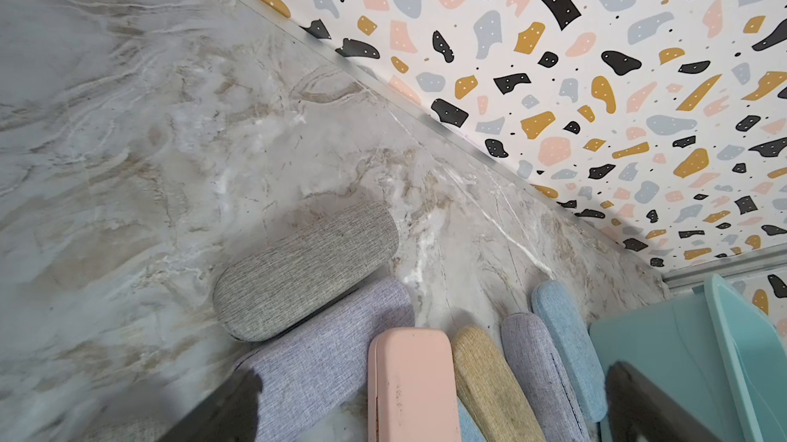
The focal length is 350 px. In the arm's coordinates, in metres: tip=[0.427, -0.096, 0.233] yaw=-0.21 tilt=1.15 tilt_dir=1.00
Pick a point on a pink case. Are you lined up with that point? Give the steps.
Pink case: pixel (413, 401)
Where the gripper would land if it went straight down: (235, 407)
Error right in the image ≈ 0.106 m
Error up in the image ≈ 0.003 m
Image right, in the arm's axes = (cos(yaw), sin(yaw)) = (cos(-0.21), sin(-0.21)) = (0.978, -0.208)
Image up, in the arm's axes = (-sin(yaw), cos(yaw)) = (0.208, 0.978)
Move = error right × image right + error up × image up = 0.106 × (0.978, -0.208) + 0.003 × (0.208, 0.978) = (0.104, -0.019) m
Target = tip + move = (0.427, -0.096) + (0.104, -0.019) = (0.531, -0.115) m
Length of the move = √(0.104² + (-0.019)²) = 0.106 m
Lined up (within 0.02 m)? 0.106 ≥ 0.02, so no
